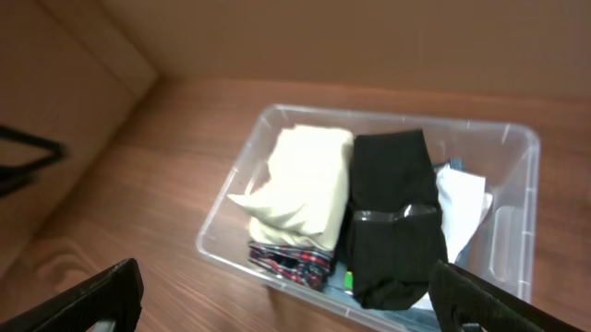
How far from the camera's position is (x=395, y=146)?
1.280ft

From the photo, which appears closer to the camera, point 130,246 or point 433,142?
point 433,142

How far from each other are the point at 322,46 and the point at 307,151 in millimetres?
266

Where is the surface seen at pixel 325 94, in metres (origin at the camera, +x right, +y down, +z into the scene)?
(0.073, -0.158, 0.672)

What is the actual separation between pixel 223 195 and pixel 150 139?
426 millimetres

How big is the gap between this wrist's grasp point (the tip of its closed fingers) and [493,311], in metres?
0.05

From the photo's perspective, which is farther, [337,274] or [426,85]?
[426,85]

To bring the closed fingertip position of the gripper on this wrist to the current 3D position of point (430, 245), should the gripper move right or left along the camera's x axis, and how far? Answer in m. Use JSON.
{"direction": "right", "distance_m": 0.157}

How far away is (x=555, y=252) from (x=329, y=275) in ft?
1.00

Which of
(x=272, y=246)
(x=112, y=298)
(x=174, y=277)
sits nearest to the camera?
(x=112, y=298)

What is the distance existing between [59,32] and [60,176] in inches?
13.94

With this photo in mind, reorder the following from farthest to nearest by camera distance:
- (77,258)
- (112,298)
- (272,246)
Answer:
(77,258), (272,246), (112,298)

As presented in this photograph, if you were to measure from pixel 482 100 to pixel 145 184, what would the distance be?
2.388 ft

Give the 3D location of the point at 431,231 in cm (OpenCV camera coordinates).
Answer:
(16.0, 7.7, 34.4)

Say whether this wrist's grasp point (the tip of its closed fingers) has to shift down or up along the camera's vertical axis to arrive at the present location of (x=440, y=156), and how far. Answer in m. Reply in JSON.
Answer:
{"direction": "up", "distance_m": 0.047}

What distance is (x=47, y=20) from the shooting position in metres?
0.67

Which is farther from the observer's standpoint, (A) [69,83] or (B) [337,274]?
(A) [69,83]

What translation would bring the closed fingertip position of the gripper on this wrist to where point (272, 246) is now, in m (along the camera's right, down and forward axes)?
(-0.030, 0.091, 0.366)

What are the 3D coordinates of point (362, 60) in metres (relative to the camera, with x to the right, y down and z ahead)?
(0.139, -0.208, 0.596)

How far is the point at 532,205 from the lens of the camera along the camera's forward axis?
0.30 metres

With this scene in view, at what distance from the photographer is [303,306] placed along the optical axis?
45.7 cm

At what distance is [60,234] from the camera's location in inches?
27.56

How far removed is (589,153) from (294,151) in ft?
1.46

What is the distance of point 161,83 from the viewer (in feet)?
2.97

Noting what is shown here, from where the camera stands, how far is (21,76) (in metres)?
0.65

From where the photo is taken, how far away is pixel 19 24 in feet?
2.07

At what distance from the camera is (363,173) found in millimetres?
397
